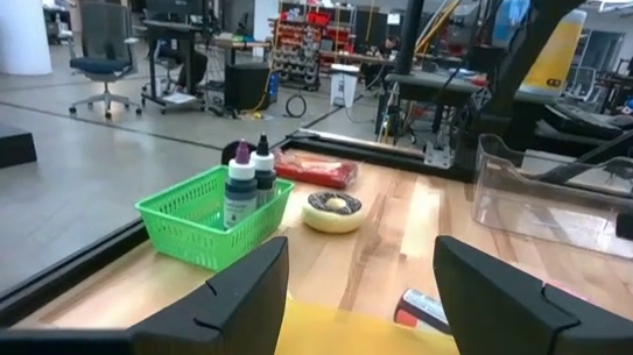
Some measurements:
(1) Tell me the distance between the camera and the point at x=44, y=185. [centimetres] Format: JSON
Solution: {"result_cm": 241.7}
(2) What's the depth to the point at x=155, y=320? [centimetres] Format: JSON
Solution: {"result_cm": 6.1}
(3) How far are the point at x=44, y=185 and the point at x=394, y=335 from each other? [centimetres] Format: JSON
Solution: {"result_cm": 279.6}
(4) So how far away from us is the point at x=41, y=83 in this picture? [centimetres] Format: JSON
Solution: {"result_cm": 496.0}
(5) Work out which of the point at x=567, y=57 and the point at x=290, y=233 is closer to the camera. Format: JSON
Solution: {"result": "point at x=290, y=233"}
